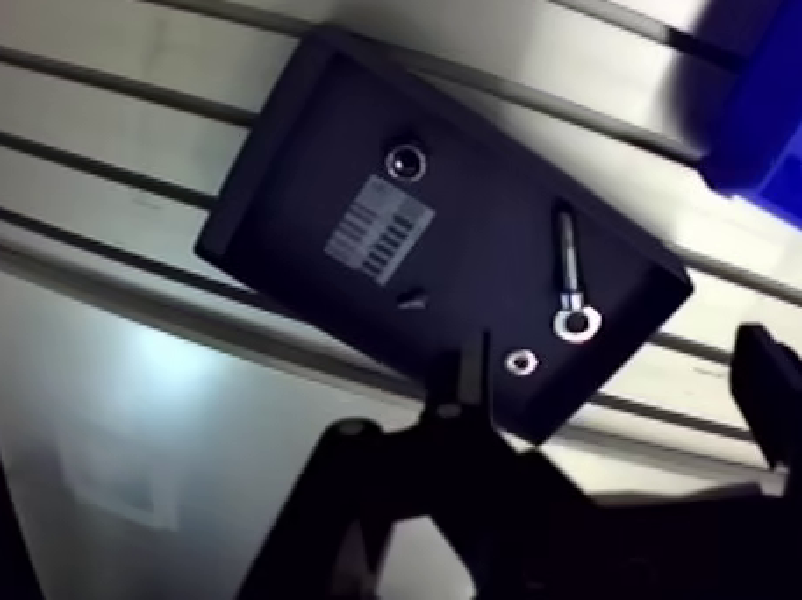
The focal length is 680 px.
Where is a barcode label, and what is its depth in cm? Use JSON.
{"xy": [374, 227], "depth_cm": 32.3}
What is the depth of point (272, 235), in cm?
32.5
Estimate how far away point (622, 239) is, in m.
0.325
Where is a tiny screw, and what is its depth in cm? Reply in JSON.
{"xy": [411, 297], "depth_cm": 33.8}
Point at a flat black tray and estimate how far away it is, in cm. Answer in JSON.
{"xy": [299, 132], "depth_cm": 29.9}
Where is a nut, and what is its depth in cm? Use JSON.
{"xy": [404, 162], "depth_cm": 30.1}
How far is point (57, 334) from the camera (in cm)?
35.1
